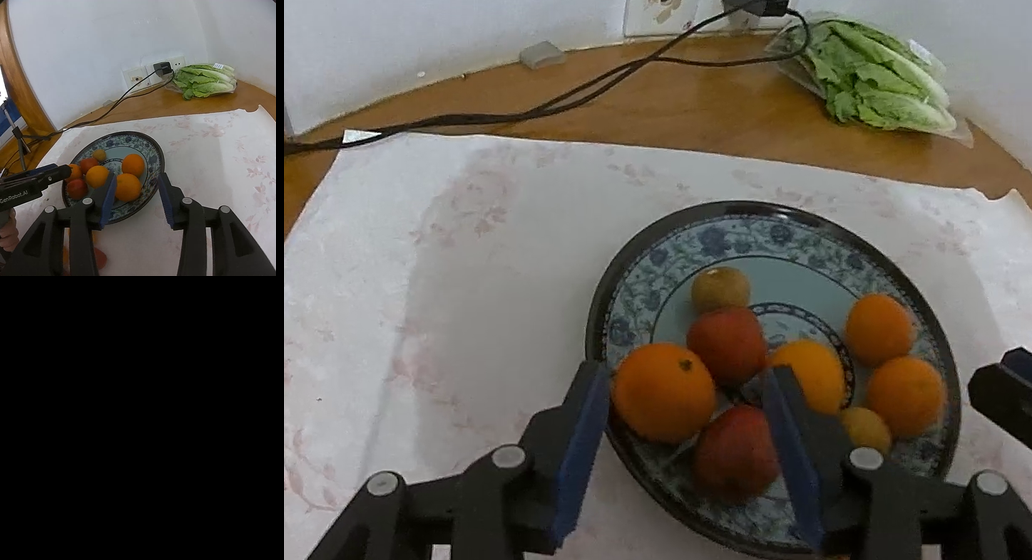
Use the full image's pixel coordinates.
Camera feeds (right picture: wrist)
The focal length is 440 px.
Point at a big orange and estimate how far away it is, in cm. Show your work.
Pixel: (664, 392)
Endpoints: (626, 355), (701, 430)
Span in pixels = sqrt((701 - 626)**2 + (430 - 355)**2) = 106 px
Physical span ~ 3.6 cm
Depth = focal length * physical span / span in pixels = 440 * 3.6 / 106 = 14.9 cm
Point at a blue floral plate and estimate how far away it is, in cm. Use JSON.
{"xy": [751, 232], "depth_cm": 22.9}
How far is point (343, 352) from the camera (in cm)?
14.5
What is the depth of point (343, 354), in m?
0.14
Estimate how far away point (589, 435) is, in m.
0.09
